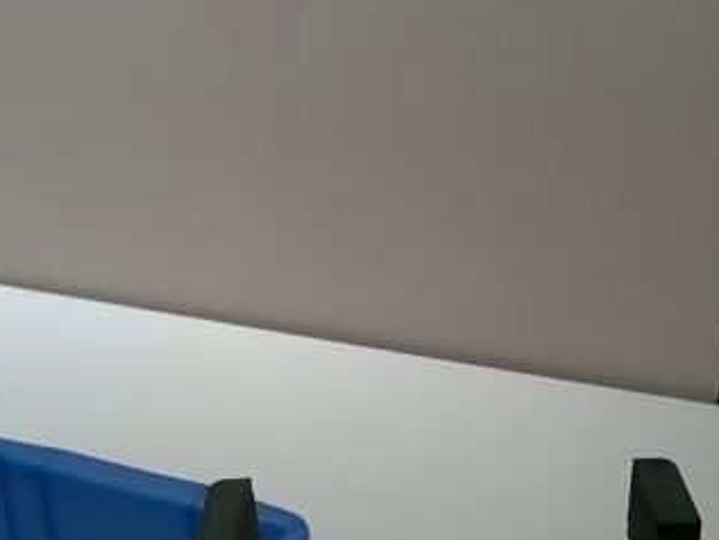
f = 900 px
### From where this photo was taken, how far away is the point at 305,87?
57.5 centimeters

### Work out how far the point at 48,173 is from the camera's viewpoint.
67.0 centimeters

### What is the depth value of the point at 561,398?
56.0 centimeters

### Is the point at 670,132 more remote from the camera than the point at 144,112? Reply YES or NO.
NO

